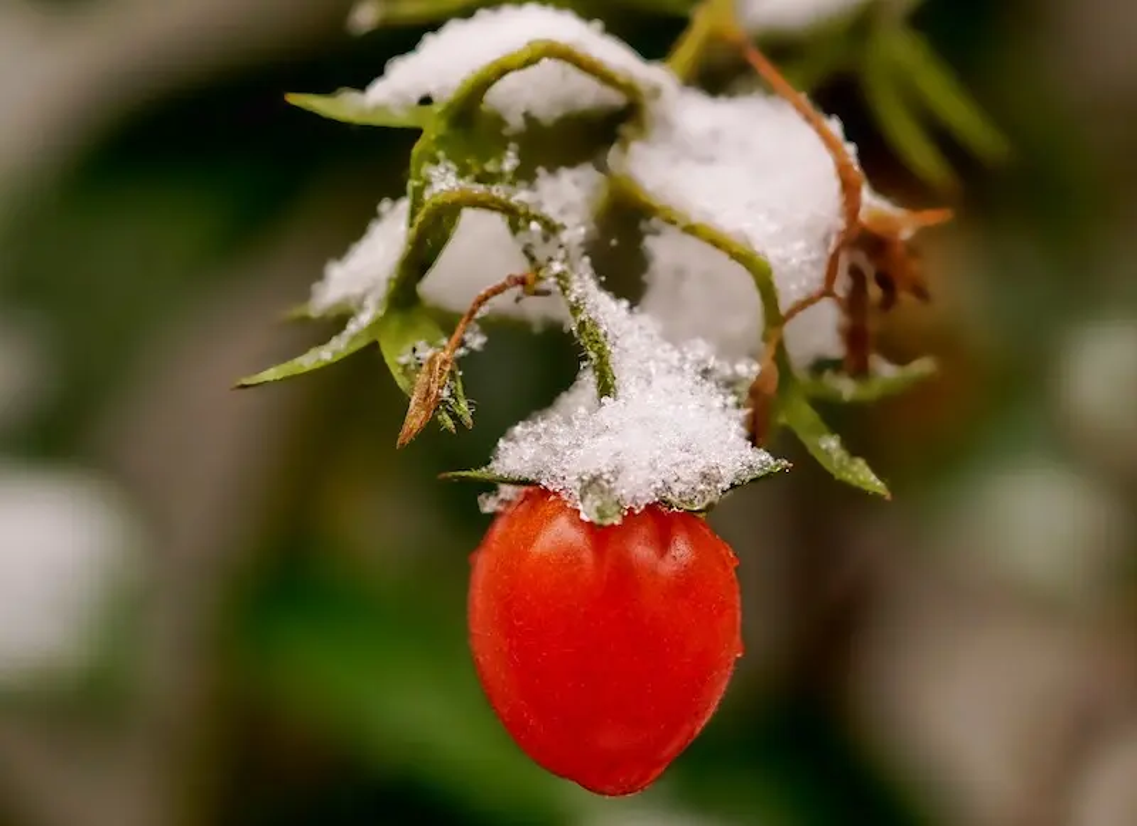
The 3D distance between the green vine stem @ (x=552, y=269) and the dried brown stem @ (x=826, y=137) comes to 3.2 cm.
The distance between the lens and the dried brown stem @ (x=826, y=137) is 16.0 cm.
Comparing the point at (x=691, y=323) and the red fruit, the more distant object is the point at (x=691, y=323).
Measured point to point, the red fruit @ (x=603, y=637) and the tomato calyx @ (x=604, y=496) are 1.1 cm apart.
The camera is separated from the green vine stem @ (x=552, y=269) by 14.2 cm.
